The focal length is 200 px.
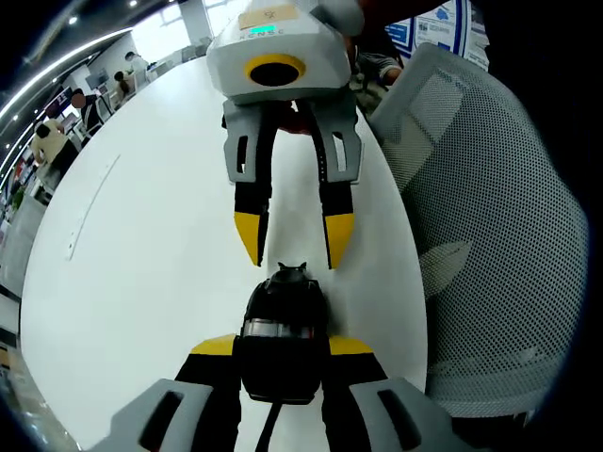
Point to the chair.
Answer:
(490,236)

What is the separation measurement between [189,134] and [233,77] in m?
0.356

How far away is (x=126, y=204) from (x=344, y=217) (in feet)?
1.205

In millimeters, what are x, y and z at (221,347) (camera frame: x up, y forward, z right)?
(-53, 84, -34)

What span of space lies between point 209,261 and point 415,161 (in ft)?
0.932

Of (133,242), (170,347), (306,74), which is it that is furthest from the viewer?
(133,242)

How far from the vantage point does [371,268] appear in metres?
0.179

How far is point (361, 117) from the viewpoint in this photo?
29.2 cm

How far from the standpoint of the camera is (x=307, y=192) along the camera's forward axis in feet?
0.741

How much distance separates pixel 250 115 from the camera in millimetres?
116

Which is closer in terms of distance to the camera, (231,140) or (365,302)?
(231,140)

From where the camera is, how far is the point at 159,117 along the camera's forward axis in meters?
0.447

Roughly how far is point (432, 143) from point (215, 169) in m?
0.302

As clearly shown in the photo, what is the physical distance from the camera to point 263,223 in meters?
0.159

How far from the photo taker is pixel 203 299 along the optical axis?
183 mm

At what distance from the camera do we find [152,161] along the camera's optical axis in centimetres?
31.7

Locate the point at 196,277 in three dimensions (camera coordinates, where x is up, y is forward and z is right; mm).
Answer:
(-41, 194, -101)

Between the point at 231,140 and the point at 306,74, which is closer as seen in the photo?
the point at 306,74
